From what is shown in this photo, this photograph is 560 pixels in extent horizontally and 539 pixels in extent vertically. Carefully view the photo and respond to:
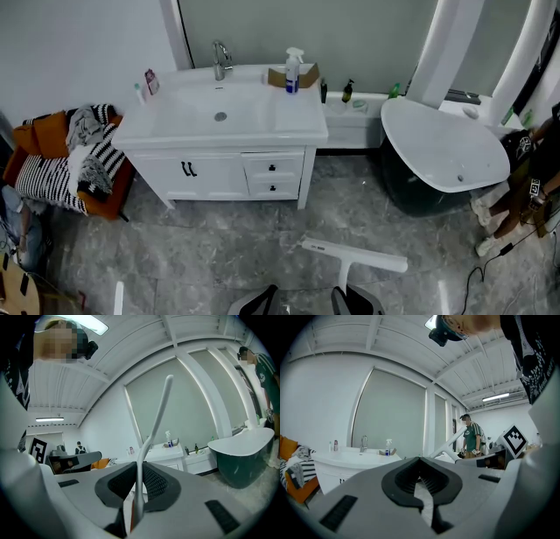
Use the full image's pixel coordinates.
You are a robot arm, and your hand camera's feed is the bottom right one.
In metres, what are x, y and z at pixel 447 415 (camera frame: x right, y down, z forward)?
(1.015, -0.389, 2.373)

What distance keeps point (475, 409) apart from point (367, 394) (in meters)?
4.446

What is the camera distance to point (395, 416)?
132.8cm

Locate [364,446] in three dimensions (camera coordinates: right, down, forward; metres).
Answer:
(-0.961, 0.365, 0.934)

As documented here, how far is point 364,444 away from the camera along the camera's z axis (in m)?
0.933

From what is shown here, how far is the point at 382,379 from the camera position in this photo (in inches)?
46.55

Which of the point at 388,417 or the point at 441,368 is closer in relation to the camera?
the point at 388,417

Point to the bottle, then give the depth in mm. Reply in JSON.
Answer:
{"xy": [388, 447], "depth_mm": 838}

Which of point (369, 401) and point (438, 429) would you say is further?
point (438, 429)

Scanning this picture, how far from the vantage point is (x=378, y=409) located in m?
1.135

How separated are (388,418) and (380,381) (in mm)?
879

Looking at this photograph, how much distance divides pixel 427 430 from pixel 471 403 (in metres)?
2.748

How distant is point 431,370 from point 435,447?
229.0cm

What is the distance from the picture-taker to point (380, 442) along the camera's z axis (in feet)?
3.646

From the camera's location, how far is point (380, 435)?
1126 millimetres

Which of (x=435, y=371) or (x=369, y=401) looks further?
(x=435, y=371)

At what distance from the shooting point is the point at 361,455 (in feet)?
2.110

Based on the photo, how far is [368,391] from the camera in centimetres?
102.7
